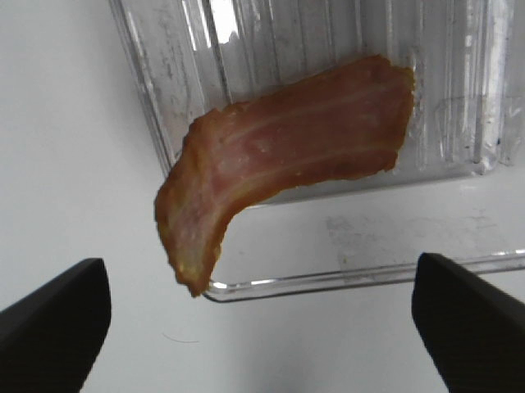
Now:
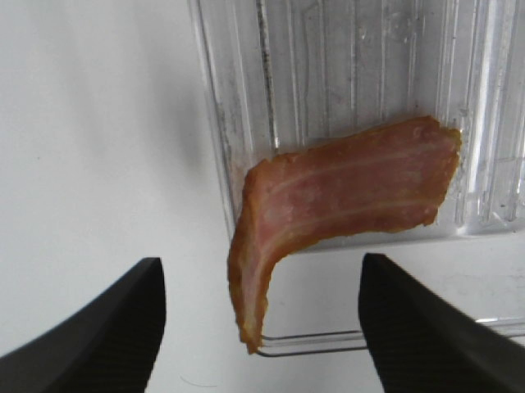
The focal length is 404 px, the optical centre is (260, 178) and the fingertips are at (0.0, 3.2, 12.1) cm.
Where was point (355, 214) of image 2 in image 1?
[313, 162]
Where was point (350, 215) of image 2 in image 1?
[309, 164]
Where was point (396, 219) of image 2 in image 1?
[356, 166]
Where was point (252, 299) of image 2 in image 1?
[196, 244]
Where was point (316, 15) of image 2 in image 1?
out of view
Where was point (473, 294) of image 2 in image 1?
[431, 236]
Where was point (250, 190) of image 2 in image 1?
[193, 137]
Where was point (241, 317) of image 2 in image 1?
[174, 258]
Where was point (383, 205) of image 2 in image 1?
[341, 151]
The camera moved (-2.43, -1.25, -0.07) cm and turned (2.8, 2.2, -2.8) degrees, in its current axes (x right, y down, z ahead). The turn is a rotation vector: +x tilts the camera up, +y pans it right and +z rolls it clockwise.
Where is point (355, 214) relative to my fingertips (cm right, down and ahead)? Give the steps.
Match in image 1: (313, 162)
Lens distortion: small
Corrected for the turn = (313, 162) rotated by (-2.8, -2.2, 2.8) degrees = (298, 184)
Parallax in x = 298 - 355 = -57 px
Pixels from centre = 298 - 260 = 38 px
Depth = (focal length * move right - pixels from centre * move ahead) / parallax = (404 * (-2.43) - 38 * (-0.07)) / (-57) = (-981.72 - (-2.66)) / (-57) = -979.06 / (-57) = 17.2 cm
Right of the camera = (x - centre x) * depth / focal length = (355 - 260) * 17.2 / 404 = 4.0 cm
Down from the camera = (y - centre y) * depth / focal length = (214 - 178) * 17.2 / 404 = 1.5 cm
From the fingertips = (right, down, depth) - fingertips = (4.0, 1.5, 17.2) - (0.0, 3.2, 12.1) = (4.0, -1.7, 5.1) cm
Would the fingertips close on that exact spot? no
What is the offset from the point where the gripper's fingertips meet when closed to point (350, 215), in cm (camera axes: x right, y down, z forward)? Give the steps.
Match in image 1: (309, 164)
Lens distortion: small
Corrected for the turn = (309, 164) rotated by (-2.8, -2.2, 2.8) degrees = (293, 186)
Parallax in x = 293 - 350 = -57 px
Pixels from centre = 293 - 260 = 33 px
Depth = (focal length * move right - pixels from centre * move ahead) / parallax = (404 * (-2.43) - 33 * (-0.07)) / (-57) = (-981.72 - (-2.31)) / (-57) = -979.41 / (-57) = 17.2 cm
Right of the camera = (x - centre x) * depth / focal length = (350 - 260) * 17.2 / 404 = 3.8 cm
Down from the camera = (y - centre y) * depth / focal length = (215 - 178) * 17.2 / 404 = 1.6 cm
From the fingertips = (right, down, depth) - fingertips = (3.8, 1.6, 17.2) - (0.0, 3.2, 12.1) = (3.8, -1.6, 5.1) cm
Would the fingertips close on that exact spot? no
